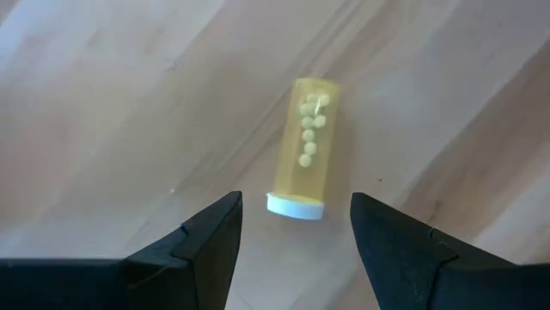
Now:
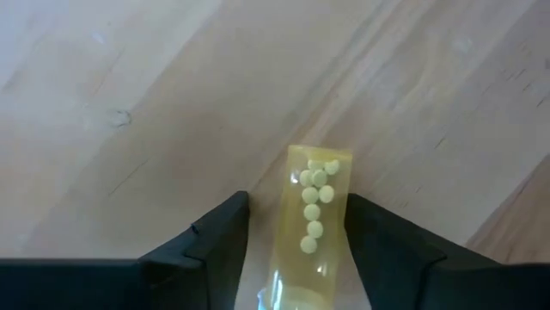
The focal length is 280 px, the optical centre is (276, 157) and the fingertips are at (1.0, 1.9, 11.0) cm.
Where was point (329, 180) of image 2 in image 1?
[322, 111]
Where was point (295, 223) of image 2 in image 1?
[295, 144]
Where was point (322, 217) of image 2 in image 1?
[316, 139]
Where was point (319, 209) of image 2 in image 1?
[314, 133]
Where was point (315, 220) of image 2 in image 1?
[311, 141]
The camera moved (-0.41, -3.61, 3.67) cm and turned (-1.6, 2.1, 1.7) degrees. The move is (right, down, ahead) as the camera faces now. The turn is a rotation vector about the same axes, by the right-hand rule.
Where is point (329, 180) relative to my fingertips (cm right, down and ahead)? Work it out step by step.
Same point in image 1: (322, 111)
Lens distortion: small
Corrected for the turn = (322, 111) rotated by (1.6, -2.1, -1.7) degrees = (310, 102)
Disparity in y = 102 - 180 = -78 px
Pixels from centre = 102 - 157 = -55 px
Depth = (focal length * move down - pixels from centre * move ahead) / disparity = (280 * (-3.61) - (-55) * 3.67) / (-78) = (-1010.8 - (-201.85)) / (-78) = -808.95 / (-78) = 10.4 cm
Right of the camera = (x - centre x) * depth / focal length = (329 - 276) * 10.4 / 280 = 2.0 cm
Down from the camera = (y - centre y) * depth / focal length = (180 - 157) * 10.4 / 280 = 0.9 cm
From the fingertips = (right, down, depth) - fingertips = (2.0, 0.9, 10.4) - (1.0, 1.9, 11.0) = (1.0, -1.0, -0.6) cm
Is that point where the fingertips would close? maybe
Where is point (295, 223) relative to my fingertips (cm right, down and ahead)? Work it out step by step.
Same point in image 1: (295, 144)
Lens distortion: small
Corrected for the turn = (295, 144) rotated by (1.6, -2.1, -1.7) degrees = (284, 136)
Disparity in y = 136 - 223 = -87 px
Pixels from centre = 136 - 157 = -21 px
Depth = (focal length * move down - pixels from centre * move ahead) / disparity = (280 * (-3.61) - (-21) * 3.67) / (-87) = (-1010.8 - (-77.07)) / (-87) = -933.73 / (-87) = 10.7 cm
Right of the camera = (x - centre x) * depth / focal length = (295 - 276) * 10.7 / 280 = 0.7 cm
Down from the camera = (y - centre y) * depth / focal length = (223 - 157) * 10.7 / 280 = 2.5 cm
From the fingertips = (right, down, depth) - fingertips = (0.7, 2.5, 10.7) - (1.0, 1.9, 11.0) = (-0.3, 0.6, -0.3) cm
Is that point where the fingertips would close? yes
